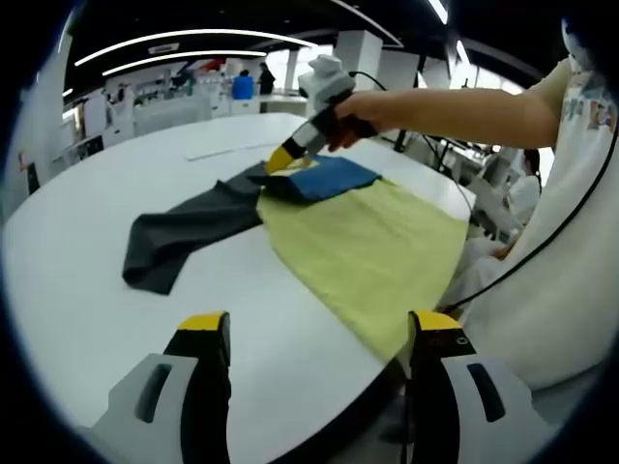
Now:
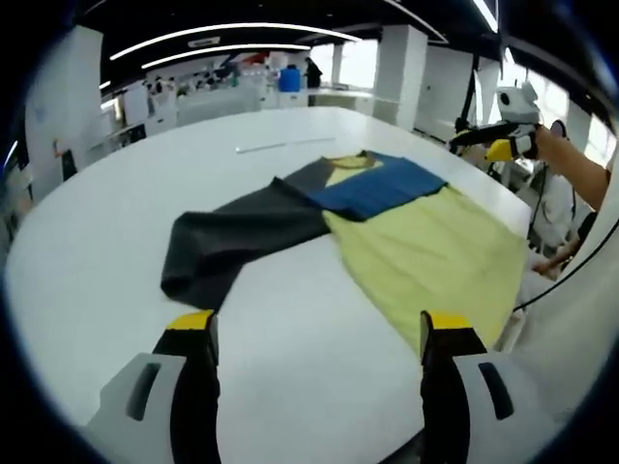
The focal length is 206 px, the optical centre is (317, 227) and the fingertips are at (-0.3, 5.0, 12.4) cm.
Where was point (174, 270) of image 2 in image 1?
[134, 262]
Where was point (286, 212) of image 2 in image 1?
[227, 208]
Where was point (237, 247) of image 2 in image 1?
[185, 240]
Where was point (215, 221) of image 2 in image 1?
[166, 220]
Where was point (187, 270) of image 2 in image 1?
[144, 262]
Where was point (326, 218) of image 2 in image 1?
[259, 212]
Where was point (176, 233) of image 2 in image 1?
[134, 232]
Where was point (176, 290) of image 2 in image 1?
[135, 279]
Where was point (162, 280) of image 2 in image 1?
[124, 272]
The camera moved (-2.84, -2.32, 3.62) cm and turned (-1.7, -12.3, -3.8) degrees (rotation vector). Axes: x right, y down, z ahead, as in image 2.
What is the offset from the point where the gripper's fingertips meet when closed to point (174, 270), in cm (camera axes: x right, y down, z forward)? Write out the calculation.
In image 1: (134, 262)
Lens distortion: large, but it mostly cancels out here
Without the rotation = (134, 262) rotated by (1.7, 12.3, 3.8) degrees = (200, 242)
Parallax in y = 242 - 270 = -28 px
Pixels from centre = 242 - 227 = 15 px
Depth = (focal length * move down - pixels from centre * move ahead) / parallax = (206 * (-2.32) - 15 * 3.62) / (-28) = (-477.92 - 54.3) / (-28) = -532.22 / (-28) = 19.0 cm
Right of the camera: about -16.3 cm
Down from the camera: about 4.9 cm
Offset = (right, down, depth) - fingertips = (-16.3, 4.9, 19.0) - (-0.3, 5.0, 12.4) = (-16.0, -0.1, 6.6) cm
Between the fingers? no
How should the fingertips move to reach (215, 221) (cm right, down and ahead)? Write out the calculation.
In image 1: (166, 220)
Lens distortion: too large to triangulate
Depth by eye: about 24.6 cm
Right of the camera: about -13.4 cm
Down from the camera: about -0.8 cm
Offset = (right, down, depth) - fingertips = (-13.4, -0.8, 24.6) - (-0.3, 5.0, 12.4) = (-13.1, -5.8, 12.2) cm
Between the fingers? no
